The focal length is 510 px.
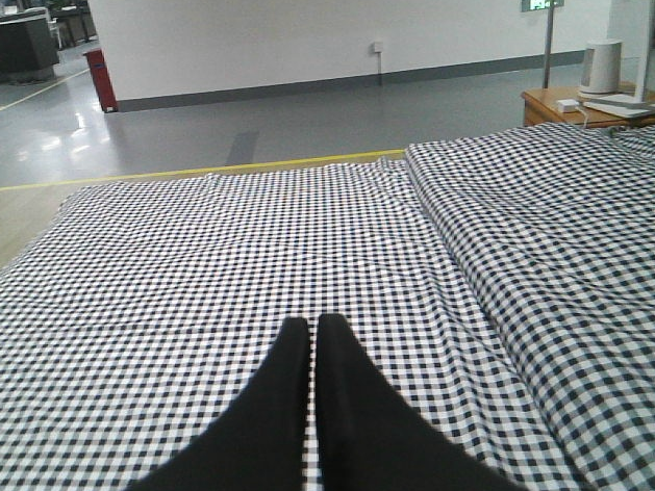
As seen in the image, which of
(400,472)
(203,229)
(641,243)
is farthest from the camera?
(203,229)

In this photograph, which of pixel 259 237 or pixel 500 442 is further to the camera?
pixel 259 237

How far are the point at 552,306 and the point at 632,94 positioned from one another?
1395mm

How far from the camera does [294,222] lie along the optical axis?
1.201 metres

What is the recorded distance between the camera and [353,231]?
3.713 feet

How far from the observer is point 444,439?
73 millimetres

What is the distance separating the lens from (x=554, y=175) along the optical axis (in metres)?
1.101

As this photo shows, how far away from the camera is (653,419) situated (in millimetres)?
535

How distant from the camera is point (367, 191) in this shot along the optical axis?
1313 millimetres

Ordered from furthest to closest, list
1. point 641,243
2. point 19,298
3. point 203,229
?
point 203,229 > point 19,298 > point 641,243

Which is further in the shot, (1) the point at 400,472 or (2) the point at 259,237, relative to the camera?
(2) the point at 259,237

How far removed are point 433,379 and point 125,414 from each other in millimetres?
428

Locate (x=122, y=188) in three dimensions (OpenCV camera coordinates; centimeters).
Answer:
(-61.2, -16.9, 152.5)

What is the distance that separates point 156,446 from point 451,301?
0.504 metres

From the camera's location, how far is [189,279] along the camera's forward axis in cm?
102.7

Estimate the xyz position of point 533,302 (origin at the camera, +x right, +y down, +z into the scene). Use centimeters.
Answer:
(28.5, 7.8, 73.4)

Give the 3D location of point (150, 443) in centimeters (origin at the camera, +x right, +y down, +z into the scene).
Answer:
(-22.7, 25.4, 67.3)

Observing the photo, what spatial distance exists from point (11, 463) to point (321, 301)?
1.634 feet

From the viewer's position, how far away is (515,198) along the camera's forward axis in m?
1.055

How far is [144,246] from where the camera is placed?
3.885 feet

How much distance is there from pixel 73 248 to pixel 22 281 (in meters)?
0.160

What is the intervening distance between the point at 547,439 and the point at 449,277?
1.185ft

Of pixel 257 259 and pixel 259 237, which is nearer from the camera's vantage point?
pixel 257 259
